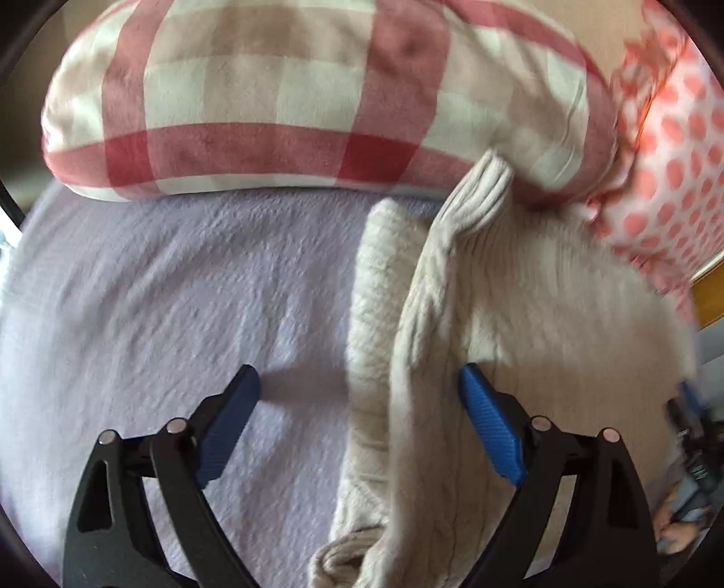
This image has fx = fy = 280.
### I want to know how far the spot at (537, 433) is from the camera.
2.5 inches

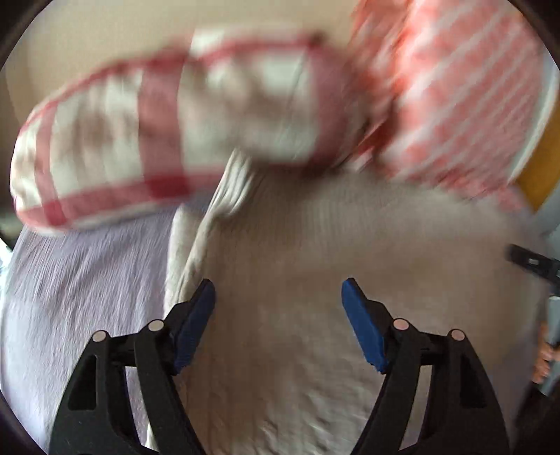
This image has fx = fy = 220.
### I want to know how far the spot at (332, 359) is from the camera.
5.0 inches

